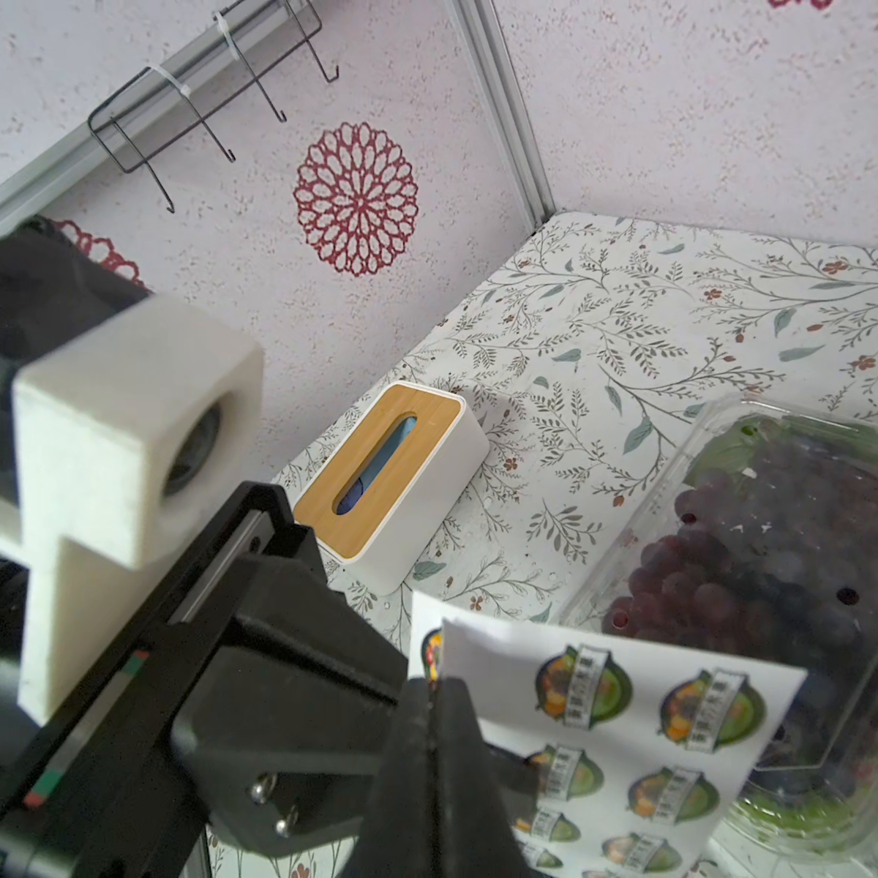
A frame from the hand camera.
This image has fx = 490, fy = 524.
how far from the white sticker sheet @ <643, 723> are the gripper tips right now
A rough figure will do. about 0.04 m
